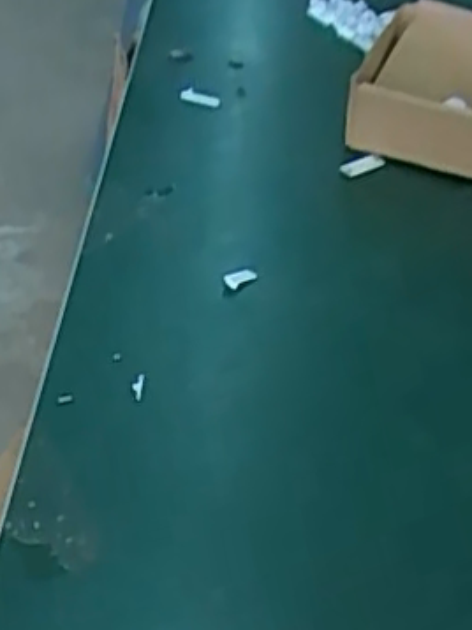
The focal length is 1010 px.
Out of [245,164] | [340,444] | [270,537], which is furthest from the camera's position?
[245,164]

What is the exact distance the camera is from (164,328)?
0.71 meters

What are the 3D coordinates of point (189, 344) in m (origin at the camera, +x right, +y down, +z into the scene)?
(-0.033, 0.021, 0.705)

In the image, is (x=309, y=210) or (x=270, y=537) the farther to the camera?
(x=309, y=210)

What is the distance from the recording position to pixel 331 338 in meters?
0.73

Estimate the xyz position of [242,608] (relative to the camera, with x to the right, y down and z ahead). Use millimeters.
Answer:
(4, 162, 545)

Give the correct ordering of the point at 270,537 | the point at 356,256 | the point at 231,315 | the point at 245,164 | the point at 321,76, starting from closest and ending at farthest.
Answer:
1. the point at 270,537
2. the point at 231,315
3. the point at 356,256
4. the point at 245,164
5. the point at 321,76

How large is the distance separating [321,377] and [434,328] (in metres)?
0.12

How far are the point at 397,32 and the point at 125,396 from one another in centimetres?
53.6

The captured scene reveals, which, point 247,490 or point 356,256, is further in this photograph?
point 356,256

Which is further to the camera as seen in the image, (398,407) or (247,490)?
(398,407)

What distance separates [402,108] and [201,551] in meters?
0.49

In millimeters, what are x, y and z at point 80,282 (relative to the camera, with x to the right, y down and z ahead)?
(-114, -23, 742)

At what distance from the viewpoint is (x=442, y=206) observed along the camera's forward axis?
0.90 metres

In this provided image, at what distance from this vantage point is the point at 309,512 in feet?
1.98

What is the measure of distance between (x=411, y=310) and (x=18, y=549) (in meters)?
0.37

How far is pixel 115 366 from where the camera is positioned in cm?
67.2

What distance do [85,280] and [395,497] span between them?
0.28 metres

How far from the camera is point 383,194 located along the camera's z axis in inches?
35.39

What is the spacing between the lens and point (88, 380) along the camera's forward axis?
2.162ft

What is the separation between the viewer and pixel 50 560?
0.54 metres

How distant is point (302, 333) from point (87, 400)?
16.9 cm

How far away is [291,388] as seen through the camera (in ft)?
2.24
